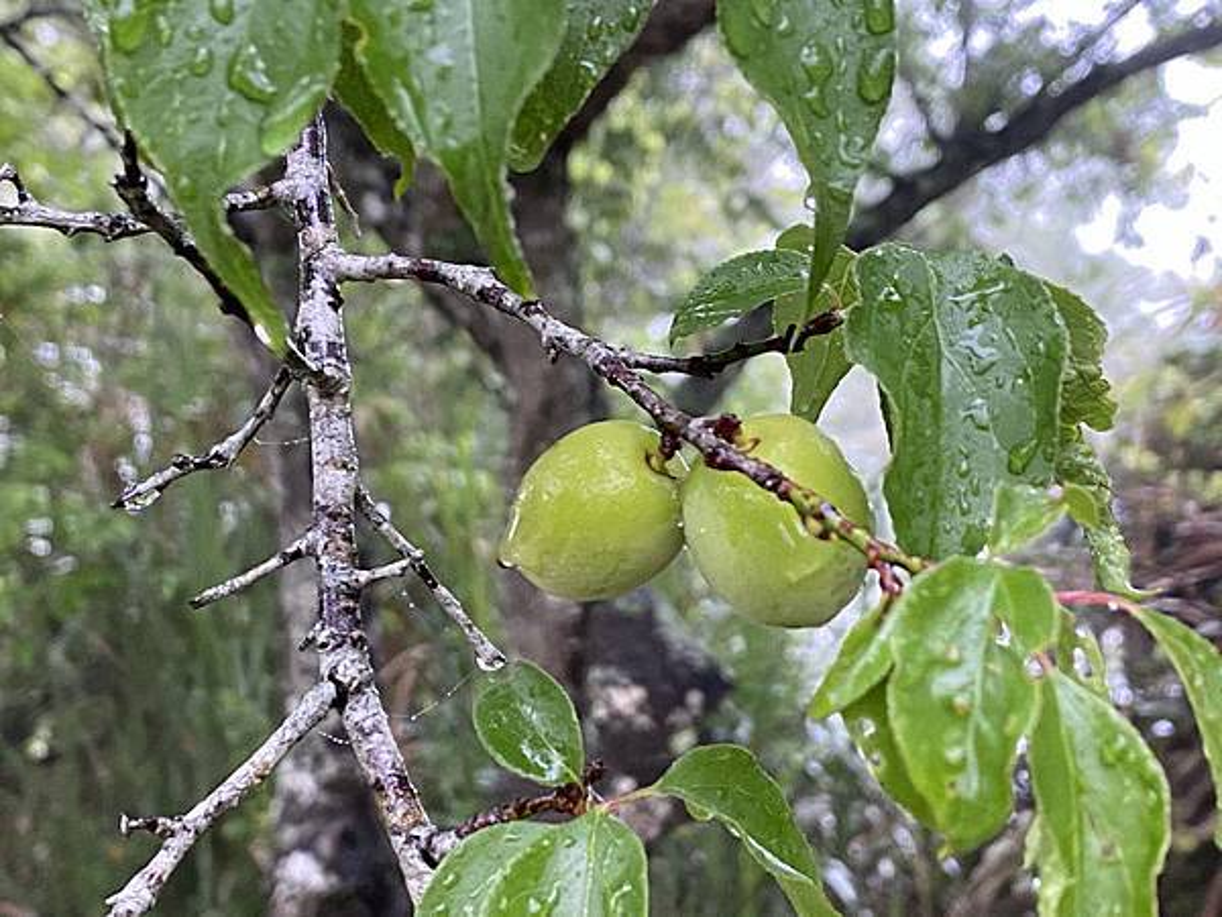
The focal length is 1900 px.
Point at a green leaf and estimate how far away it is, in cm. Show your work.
Position in the image: (960, 386)
Endpoints: (948, 255), (972, 553)
Apparent size = sqrt((972 - 948)^2 + (553 - 255)^2) = 299 px
True size: about 4.6 cm
Distance from the camera = focal length * true size / apparent size = 1900 * 4.6 / 299 = 29.2 cm
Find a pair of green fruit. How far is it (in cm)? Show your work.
Position in the image: (705, 508)
Endpoints: (514, 508), (868, 520)
Apparent size = sqrt((868 - 514)^2 + (520 - 508)^2) = 354 px
True size: about 6.1 cm
Distance from the camera = focal length * true size / apparent size = 1900 * 6.1 / 354 = 32.7 cm
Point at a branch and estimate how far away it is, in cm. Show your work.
Position in the image: (632, 388)
Endpoints: (330, 249), (921, 567)
Apparent size = sqrt((921 - 330)^2 + (567 - 249)^2) = 671 px
True size: about 10.7 cm
Distance from the camera = focal length * true size / apparent size = 1900 * 10.7 / 671 = 30.3 cm
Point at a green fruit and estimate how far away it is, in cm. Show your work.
Position in the image: (774, 530)
Endpoints: (764, 416), (785, 626)
Apparent size = sqrt((785 - 764)^2 + (626 - 416)^2) = 211 px
True size: about 3.5 cm
Distance from the camera = focal length * true size / apparent size = 1900 * 3.5 / 211 = 31.5 cm
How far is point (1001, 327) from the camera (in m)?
0.299
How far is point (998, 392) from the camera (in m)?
0.293
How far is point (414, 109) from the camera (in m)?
0.237
